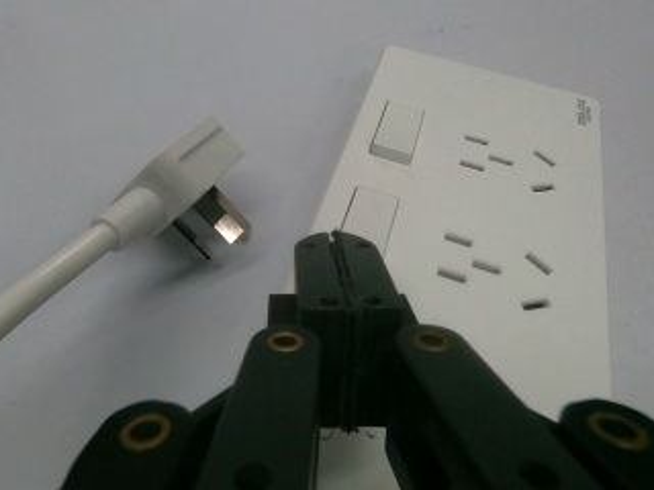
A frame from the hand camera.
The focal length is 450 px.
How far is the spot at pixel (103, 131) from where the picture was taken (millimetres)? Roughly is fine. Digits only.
173

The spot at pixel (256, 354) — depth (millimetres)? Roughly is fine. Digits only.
67

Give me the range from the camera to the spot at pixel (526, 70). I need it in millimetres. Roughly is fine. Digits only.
226

